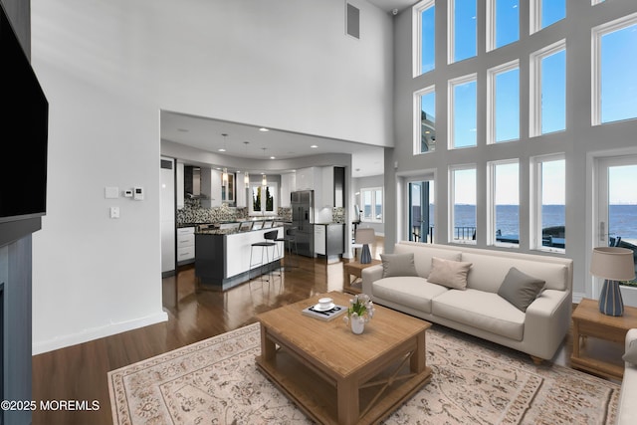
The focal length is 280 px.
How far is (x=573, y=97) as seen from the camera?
4.12m

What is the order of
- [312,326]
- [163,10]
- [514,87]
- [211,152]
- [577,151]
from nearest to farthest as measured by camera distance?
[312,326]
[163,10]
[577,151]
[514,87]
[211,152]

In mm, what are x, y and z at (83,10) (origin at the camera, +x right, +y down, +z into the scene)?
(-2434, -2089, 2891)

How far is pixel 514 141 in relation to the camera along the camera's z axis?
4.86 meters

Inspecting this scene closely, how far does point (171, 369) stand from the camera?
243 cm

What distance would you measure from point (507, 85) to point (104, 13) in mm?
6127

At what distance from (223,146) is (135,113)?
3452 millimetres

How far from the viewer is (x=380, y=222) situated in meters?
13.1

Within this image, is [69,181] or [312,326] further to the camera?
[69,181]

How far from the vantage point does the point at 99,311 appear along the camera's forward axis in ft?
9.96

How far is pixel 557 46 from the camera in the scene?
172 inches

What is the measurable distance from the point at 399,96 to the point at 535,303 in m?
5.30

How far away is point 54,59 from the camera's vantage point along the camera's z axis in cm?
276

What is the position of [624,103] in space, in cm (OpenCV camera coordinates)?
(419, -150, 383)

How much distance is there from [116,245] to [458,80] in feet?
21.1

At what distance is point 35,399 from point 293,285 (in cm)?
336

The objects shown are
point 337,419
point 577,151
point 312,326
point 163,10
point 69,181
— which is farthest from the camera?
point 577,151

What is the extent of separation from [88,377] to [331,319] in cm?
208

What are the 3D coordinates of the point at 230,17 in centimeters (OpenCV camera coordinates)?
(-125, -276, 396)

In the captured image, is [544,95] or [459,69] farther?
[459,69]

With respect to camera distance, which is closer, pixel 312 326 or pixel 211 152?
pixel 312 326

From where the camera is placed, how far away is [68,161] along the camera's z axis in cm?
286

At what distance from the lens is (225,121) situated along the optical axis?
13.0ft
